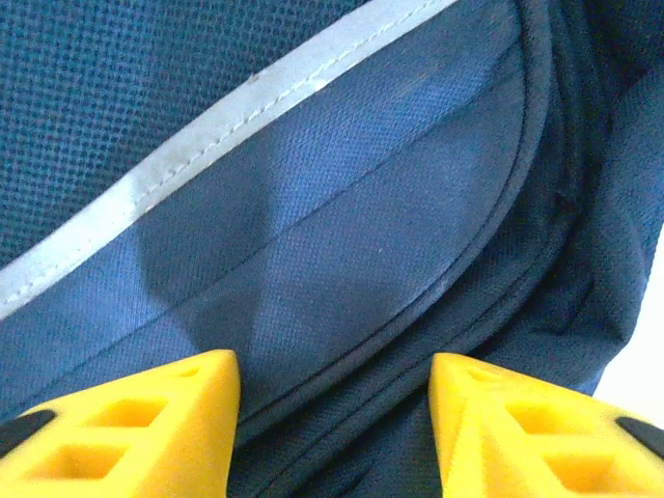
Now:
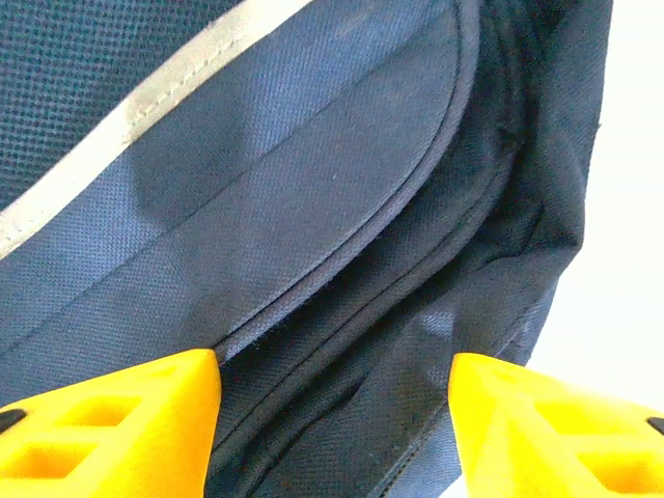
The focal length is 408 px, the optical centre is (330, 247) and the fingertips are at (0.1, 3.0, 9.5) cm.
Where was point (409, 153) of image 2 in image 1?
[463, 230]
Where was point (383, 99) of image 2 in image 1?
[438, 168]
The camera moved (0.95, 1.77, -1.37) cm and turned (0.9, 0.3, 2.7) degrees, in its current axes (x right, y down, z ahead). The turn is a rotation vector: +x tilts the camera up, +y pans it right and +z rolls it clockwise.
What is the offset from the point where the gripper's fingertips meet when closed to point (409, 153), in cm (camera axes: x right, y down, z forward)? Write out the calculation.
Match in image 1: (463, 230)
Lens distortion: small
Corrected for the turn = (463, 230) rotated by (-0.9, -0.3, -2.7) degrees = (460, 230)
Disparity in y = 230 - 153 = 77 px
Pixels from centre = 230 - 247 = -17 px
Depth = (focal length × move down - pixels from centre × move ahead) / disparity = (408 × 1.77 - (-17) × (-1.37)) / 77 = (722.16 - 23.29) / 77 = 698.87 / 77 = 9.1 cm
Right of the camera = (x - centre x) × depth / focal length = (409 - 330) × 9.1 / 408 = 1.8 cm
Down from the camera = (y - centre y) × depth / focal length = (153 - 247) × 9.1 / 408 = -2.1 cm
Offset = (right, down, depth) - fingertips = (1.8, -2.1, 9.1) - (0.1, 3.0, 9.5) = (1.7, -5.1, -0.4) cm
Would the fingertips close on that exact spot? no
